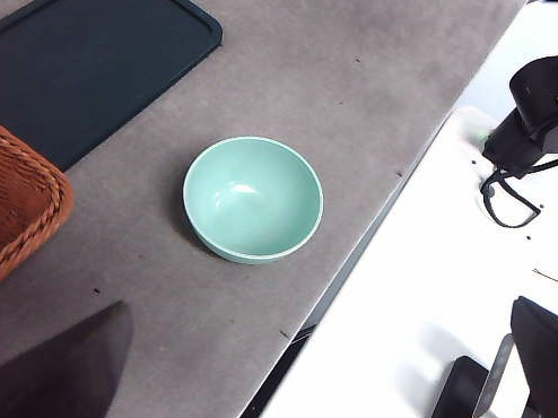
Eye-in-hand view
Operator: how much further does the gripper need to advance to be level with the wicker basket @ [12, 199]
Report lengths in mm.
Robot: 280 mm
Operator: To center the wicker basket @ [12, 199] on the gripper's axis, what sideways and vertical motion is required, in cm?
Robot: left by 25.1 cm, then down by 8.1 cm
